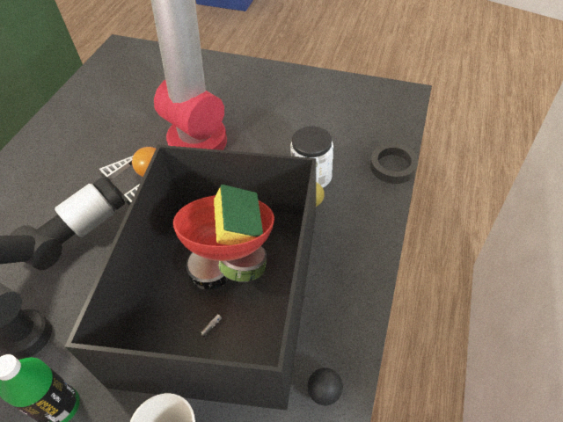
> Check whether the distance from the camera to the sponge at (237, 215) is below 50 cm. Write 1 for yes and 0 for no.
0
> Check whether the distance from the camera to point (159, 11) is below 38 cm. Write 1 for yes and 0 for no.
0
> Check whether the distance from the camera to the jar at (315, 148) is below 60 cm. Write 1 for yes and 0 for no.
0
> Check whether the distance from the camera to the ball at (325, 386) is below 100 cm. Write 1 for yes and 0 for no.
1
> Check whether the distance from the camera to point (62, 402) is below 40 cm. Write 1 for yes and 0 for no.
0
